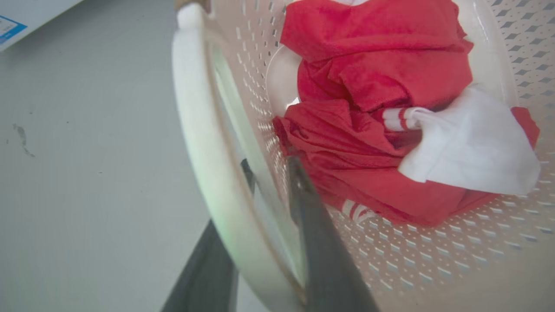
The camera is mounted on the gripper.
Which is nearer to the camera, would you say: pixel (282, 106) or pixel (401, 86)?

Pixel (401, 86)

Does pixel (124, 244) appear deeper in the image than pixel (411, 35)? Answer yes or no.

Yes

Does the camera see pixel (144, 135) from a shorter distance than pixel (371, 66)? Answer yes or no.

No

